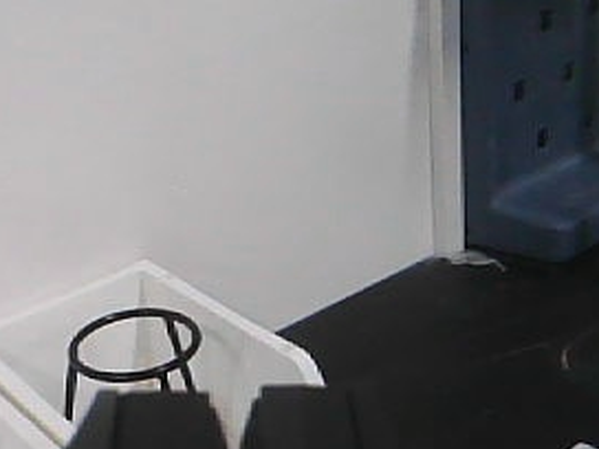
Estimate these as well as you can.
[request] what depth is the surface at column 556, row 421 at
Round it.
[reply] 0.79 m
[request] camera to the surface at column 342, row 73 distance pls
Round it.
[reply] 0.89 m
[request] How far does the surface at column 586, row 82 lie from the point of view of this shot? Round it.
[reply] 1.06 m
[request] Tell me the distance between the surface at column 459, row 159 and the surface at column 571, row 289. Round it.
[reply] 0.15 m
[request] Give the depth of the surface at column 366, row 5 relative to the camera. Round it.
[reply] 0.88 m
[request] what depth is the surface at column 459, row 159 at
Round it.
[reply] 0.99 m
